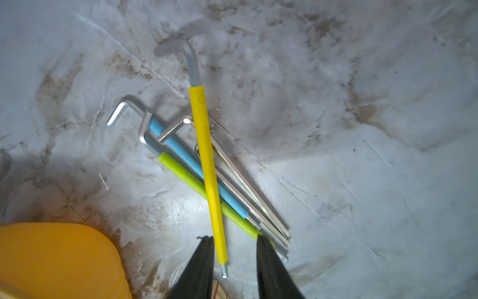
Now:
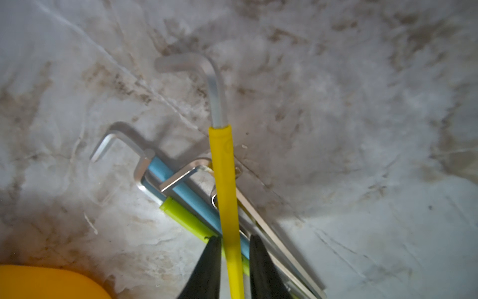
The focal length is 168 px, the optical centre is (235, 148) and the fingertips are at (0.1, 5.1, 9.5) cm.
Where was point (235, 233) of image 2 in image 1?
[212, 172]
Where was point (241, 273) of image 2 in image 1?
[220, 213]
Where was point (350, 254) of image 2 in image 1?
[303, 194]
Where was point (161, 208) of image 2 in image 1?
[158, 159]
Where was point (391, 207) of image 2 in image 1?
[327, 151]
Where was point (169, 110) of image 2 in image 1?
[164, 84]
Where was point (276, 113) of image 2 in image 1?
[238, 83]
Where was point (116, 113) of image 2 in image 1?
[127, 88]
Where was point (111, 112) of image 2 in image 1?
[123, 88]
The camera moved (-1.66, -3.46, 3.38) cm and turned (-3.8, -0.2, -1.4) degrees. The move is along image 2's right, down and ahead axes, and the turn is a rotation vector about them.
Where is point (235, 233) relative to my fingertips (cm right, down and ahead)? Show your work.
In image 1: (212, 172)
Lens distortion: small
Corrected for the turn = (212, 172) rotated by (3.8, 0.2, 1.4) degrees = (212, 160)
Shift in y = 160 − 233 = -73 px
Pixels from centre = 160 − 148 = 12 px
Depth = (focal length × move down − pixels from centre × move ahead) ÷ shift = (168 × (-3.46) − 12 × 3.38) ÷ (-73) = (-581.28 − 40.56) ÷ (-73) = -621.84 ÷ (-73) = 8.5 cm
Right of the camera ≈ 0.0 cm
Down from the camera ≈ 4.0 cm
Offset = (right, down, depth) − fingertips = (0.0, 4.0, 8.5) − (0.1, 5.1, 9.5) = (-0.1, -1.1, -1.0) cm
Would the fingertips close on that exact spot? maybe
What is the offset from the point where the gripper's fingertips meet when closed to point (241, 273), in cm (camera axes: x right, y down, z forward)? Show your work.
In image 1: (220, 213)
Lens distortion: small
Corrected for the turn = (220, 213) rotated by (3.8, 0.2, 1.4) degrees = (220, 200)
Shift in y = 200 − 273 = -73 px
Pixels from centre = 200 − 148 = 52 px
Depth = (focal length × move down − pixels from centre × move ahead) ÷ shift = (168 × (-3.46) − 52 × 3.38) ÷ (-73) = (-581.28 − 175.76) ÷ (-73) = -757.04 ÷ (-73) = 10.4 cm
Right of the camera ≈ 0.4 cm
Down from the camera ≈ 7.2 cm
Offset = (right, down, depth) − fingertips = (0.4, 7.2, 10.4) − (0.1, 5.1, 9.5) = (0.3, 2.1, 0.9) cm
Would the fingertips close on that exact spot? no
